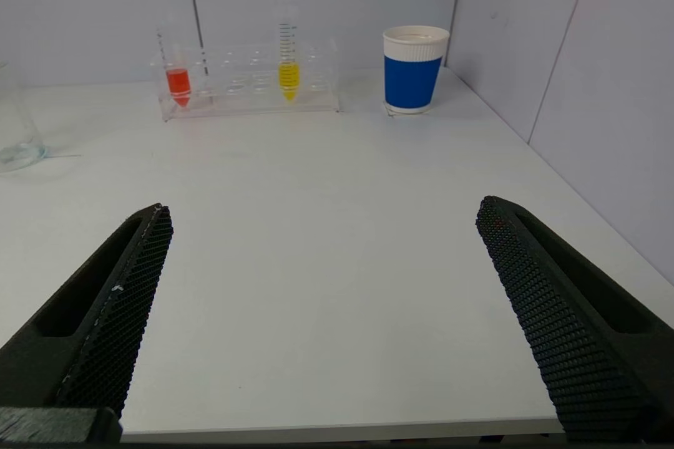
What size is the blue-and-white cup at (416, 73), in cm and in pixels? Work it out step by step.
Physical size ≈ 11.0 cm
Opposite edges: (416, 25), (416, 113)
Size in pixels = 113 − 25 = 88 px
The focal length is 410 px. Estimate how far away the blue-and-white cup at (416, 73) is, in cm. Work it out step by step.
Distance from the camera = focal length × physical size / size in pixels = 410 × 11.0 / 88 = 51.2 cm
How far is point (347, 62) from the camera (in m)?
0.672
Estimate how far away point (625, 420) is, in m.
0.068
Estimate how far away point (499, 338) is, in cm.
25.4
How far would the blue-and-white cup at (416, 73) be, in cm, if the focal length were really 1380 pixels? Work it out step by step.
Distance from the camera = focal length × physical size / size in pixels = 1380 × 11.0 / 88 = 172.5 cm
